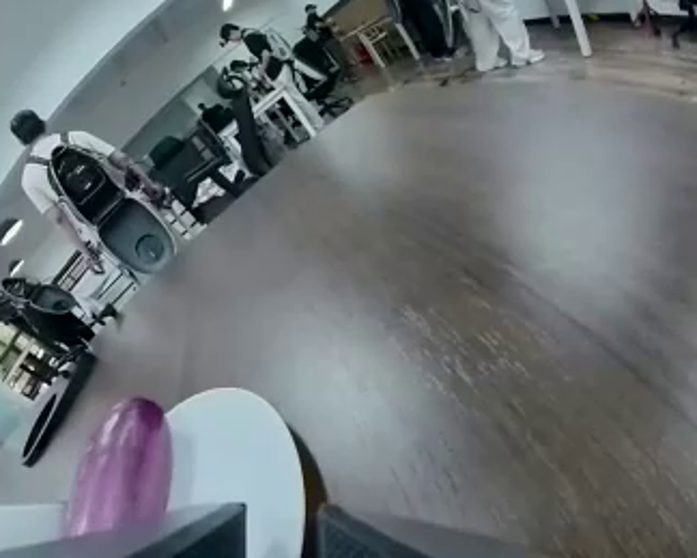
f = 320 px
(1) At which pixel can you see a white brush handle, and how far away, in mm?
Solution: I can't see the white brush handle here.
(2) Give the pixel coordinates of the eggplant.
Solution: column 121, row 466
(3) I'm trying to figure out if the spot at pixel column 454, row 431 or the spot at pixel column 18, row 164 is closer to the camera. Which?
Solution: The spot at pixel column 454, row 431 is closer to the camera.
